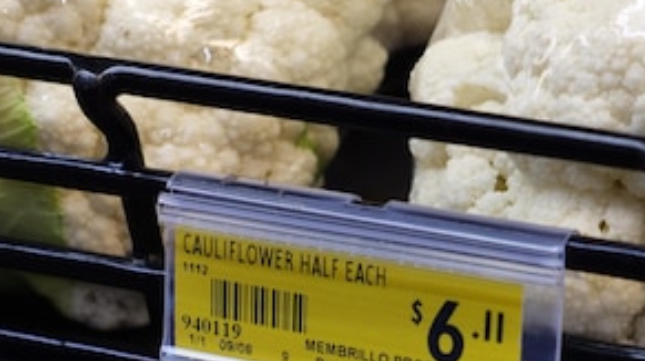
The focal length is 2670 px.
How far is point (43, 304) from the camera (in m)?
0.582
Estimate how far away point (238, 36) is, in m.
0.568
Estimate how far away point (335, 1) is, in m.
0.589
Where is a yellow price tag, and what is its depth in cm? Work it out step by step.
Location: (366, 297)
Endpoints: (171, 258), (557, 337)
Size in pixels = √((557 - 171)² + (337 - 258)²) = 394 px
Real size ≈ 7.2 cm
Depth = focal length · real size / size in pixels = 2670 · 7.2 / 394 = 48.8 cm
